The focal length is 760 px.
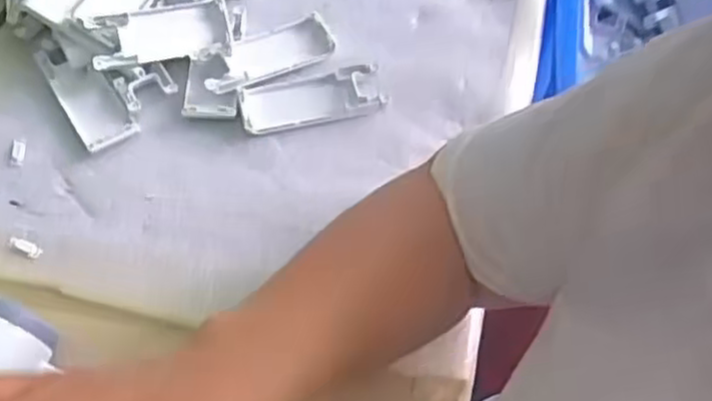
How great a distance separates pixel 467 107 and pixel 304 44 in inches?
5.11

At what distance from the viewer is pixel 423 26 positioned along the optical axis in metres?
0.59

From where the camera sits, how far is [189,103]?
52.3 centimetres

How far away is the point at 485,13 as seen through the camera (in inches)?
23.76

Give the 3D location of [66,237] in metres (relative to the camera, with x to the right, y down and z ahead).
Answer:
(-0.189, 0.024, 0.480)

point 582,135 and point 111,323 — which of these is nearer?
point 582,135

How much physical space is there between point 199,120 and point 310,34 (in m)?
0.11

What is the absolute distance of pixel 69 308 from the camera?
17.91 inches

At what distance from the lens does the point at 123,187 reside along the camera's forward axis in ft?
1.64

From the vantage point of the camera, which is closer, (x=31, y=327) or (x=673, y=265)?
(x=673, y=265)

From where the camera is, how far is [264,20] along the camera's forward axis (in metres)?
0.57

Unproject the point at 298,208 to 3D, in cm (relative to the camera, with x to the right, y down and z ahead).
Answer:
(-3.8, 0.5, 50.0)

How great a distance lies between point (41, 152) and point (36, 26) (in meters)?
0.10

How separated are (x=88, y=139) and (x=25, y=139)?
0.05 meters

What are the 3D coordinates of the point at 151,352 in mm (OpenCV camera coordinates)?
(-122, 91, 443)

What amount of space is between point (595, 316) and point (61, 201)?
0.35m

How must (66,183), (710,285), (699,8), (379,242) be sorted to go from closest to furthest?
(710,285) < (379,242) < (66,183) < (699,8)

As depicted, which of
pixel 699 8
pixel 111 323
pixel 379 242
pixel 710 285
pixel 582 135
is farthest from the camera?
pixel 699 8

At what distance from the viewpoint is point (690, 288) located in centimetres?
25.9

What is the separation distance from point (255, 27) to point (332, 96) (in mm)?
88

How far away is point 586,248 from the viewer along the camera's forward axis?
29.7 cm

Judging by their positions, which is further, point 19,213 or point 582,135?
point 19,213

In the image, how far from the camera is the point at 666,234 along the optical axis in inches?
10.59
